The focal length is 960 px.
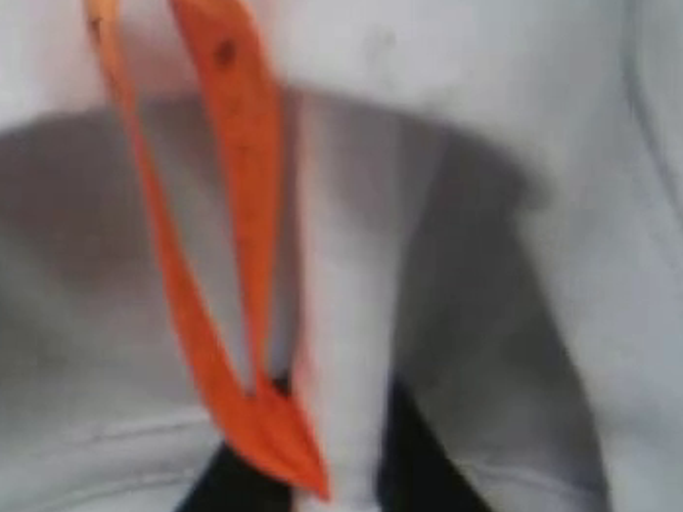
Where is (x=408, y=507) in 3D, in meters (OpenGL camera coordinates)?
(0.006, -0.022, -0.087)

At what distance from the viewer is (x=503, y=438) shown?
0.413 feet

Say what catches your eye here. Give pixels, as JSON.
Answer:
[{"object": "orange neck tag", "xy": [224, 221]}]

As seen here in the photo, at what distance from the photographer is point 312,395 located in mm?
96

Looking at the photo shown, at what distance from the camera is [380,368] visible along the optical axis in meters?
0.097

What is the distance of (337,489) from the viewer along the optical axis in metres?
0.091

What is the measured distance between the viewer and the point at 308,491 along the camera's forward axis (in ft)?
0.297

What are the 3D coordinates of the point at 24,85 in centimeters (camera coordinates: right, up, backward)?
(-3.4, 1.8, -10.2)

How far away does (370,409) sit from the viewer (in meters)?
0.097

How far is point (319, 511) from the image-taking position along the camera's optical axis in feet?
0.294

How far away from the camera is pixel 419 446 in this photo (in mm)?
99
